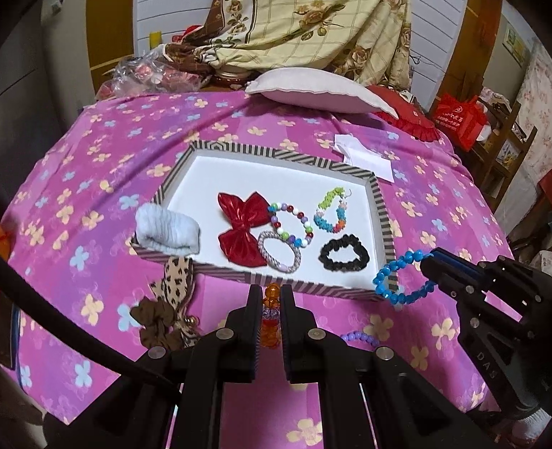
From the lens, the spot at pixel (x=150, y=283) is about 21 cm away.
From the lens, the spot at pixel (x=273, y=317) is about 12 cm away.
From the lens, the spot at pixel (x=185, y=340) is about 18 cm away.
From the lens, the spot at pixel (x=362, y=76) is about 82 cm away.
From the lens, the spot at pixel (x=172, y=321) is about 18 cm away.
